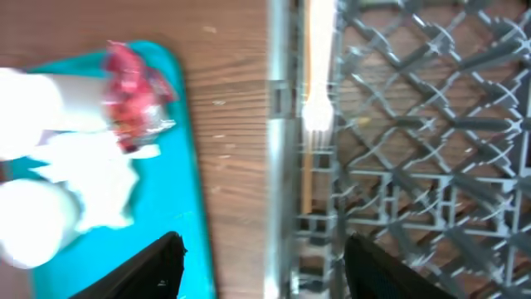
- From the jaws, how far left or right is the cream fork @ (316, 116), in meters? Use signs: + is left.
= -0.05
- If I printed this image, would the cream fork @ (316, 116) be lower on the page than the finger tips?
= no
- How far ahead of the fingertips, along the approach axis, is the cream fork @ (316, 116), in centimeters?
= 18
